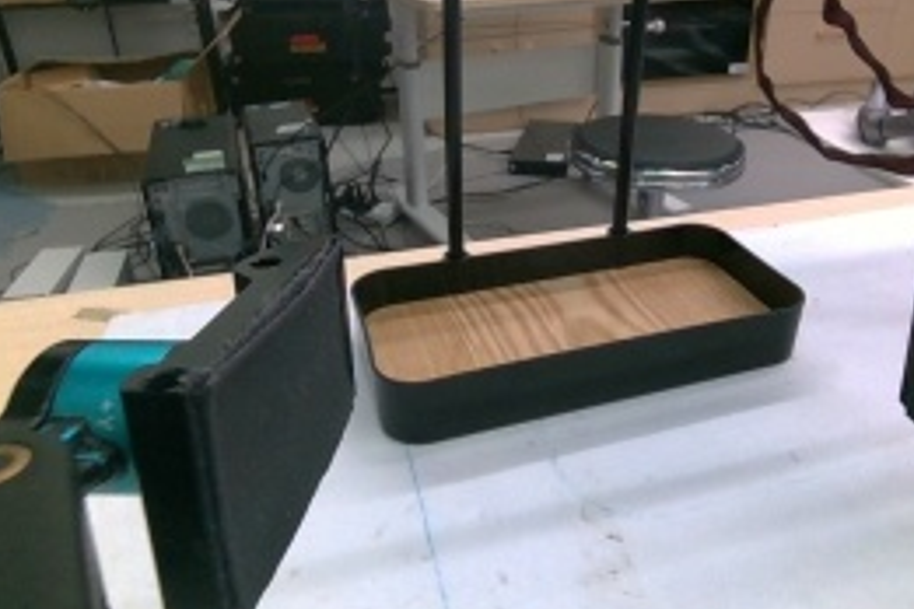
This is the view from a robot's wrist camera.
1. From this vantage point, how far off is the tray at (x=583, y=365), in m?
about 0.323 metres
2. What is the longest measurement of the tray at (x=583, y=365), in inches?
about 8.0 inches
